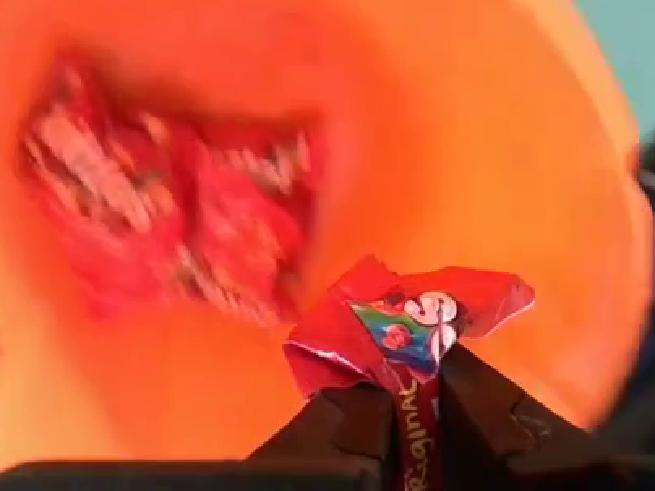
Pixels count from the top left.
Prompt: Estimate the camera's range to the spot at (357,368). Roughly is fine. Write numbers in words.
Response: eight centimetres

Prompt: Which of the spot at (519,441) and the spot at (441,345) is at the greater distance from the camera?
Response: the spot at (441,345)

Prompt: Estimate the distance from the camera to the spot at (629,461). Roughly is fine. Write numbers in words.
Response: three centimetres

